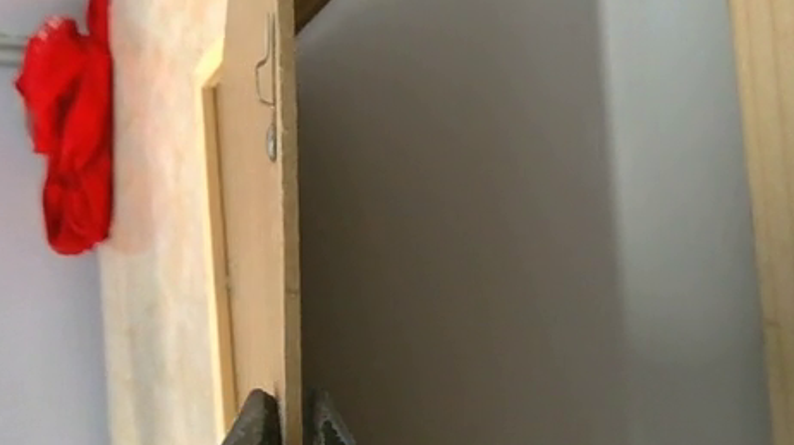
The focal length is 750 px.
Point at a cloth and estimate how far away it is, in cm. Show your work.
Location: (66, 79)
Edge pixels: (64, 18), (64, 253)
Span in the image = 253 - 18 = 235 px
True span ≈ 23.8 cm
Depth = focal length × true span / span in the image = 750 × 23.8 / 235 = 76.0 cm
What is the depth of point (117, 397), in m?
0.803
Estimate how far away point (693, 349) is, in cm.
16.1
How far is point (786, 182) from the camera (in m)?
0.139
